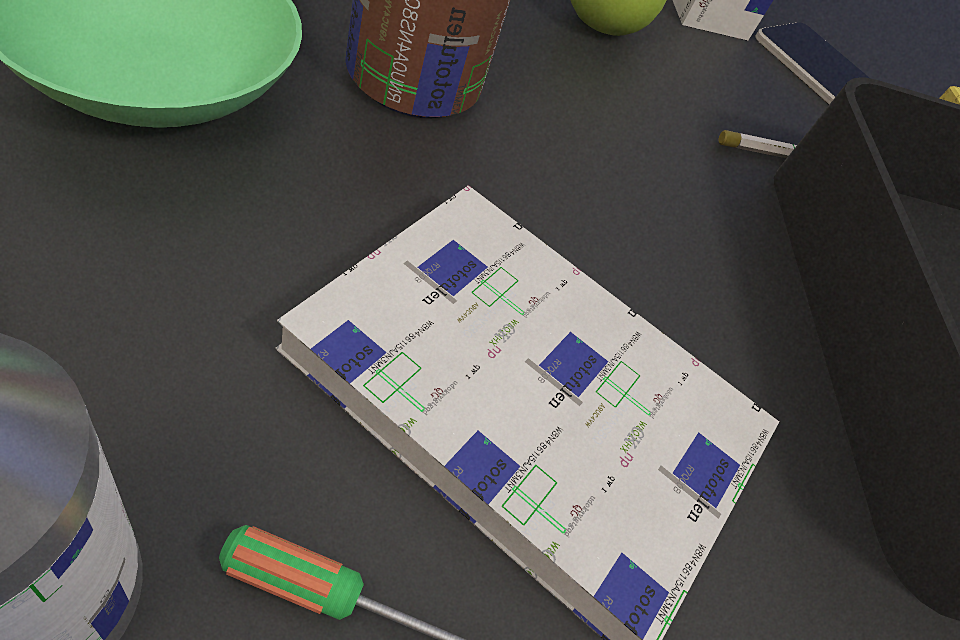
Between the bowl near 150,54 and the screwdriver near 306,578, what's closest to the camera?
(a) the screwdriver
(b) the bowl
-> a
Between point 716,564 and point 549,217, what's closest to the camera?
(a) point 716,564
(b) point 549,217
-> a
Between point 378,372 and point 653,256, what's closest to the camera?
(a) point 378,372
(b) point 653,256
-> a
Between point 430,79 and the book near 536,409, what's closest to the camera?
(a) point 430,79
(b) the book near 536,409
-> b
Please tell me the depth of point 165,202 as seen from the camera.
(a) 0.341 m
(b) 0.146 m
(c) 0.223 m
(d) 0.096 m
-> a
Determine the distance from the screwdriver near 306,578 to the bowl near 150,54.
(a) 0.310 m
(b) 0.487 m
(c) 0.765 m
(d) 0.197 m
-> a
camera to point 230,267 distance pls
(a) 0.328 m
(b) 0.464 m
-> a
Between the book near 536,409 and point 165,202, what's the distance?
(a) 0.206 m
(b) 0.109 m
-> a
